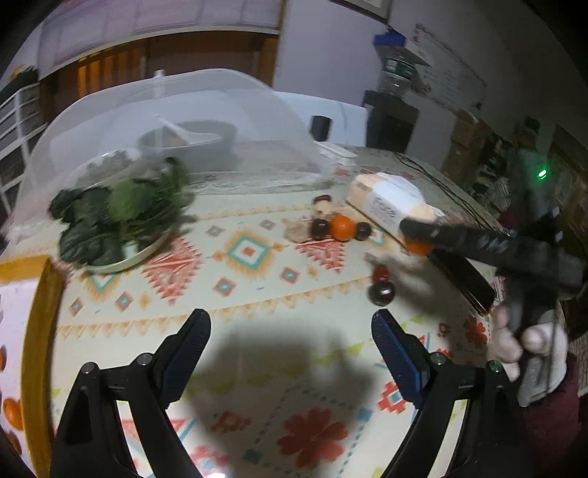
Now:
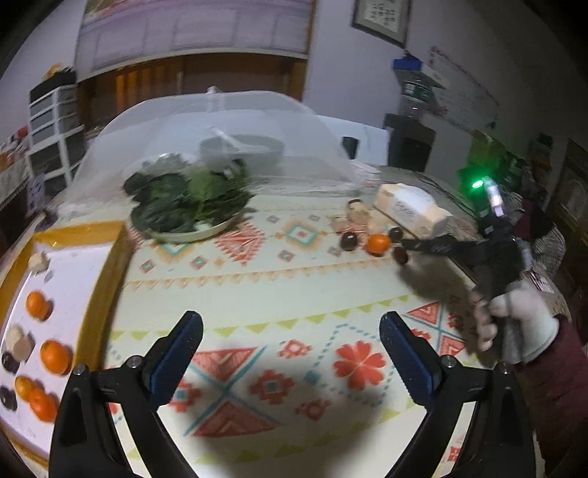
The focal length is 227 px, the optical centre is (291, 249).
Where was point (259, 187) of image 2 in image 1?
[204, 186]
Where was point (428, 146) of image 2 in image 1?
[410, 124]
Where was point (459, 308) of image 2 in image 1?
[449, 340]
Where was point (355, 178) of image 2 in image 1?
[324, 166]
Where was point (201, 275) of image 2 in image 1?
[125, 320]
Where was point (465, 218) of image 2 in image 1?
[454, 208]
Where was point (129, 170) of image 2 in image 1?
[72, 176]
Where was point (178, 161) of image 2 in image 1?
[123, 160]
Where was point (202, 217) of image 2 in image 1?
[130, 237]
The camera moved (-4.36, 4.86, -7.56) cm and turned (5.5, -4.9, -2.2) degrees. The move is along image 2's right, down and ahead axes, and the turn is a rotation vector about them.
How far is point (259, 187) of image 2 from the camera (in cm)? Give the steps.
In image 1: (204, 186)
Lens distortion: too large to triangulate
Estimated depth ≈ 42.8 cm
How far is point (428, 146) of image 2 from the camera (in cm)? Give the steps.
In image 1: (410, 124)
Lens distortion: too large to triangulate
Estimated depth ≈ 133.4 cm
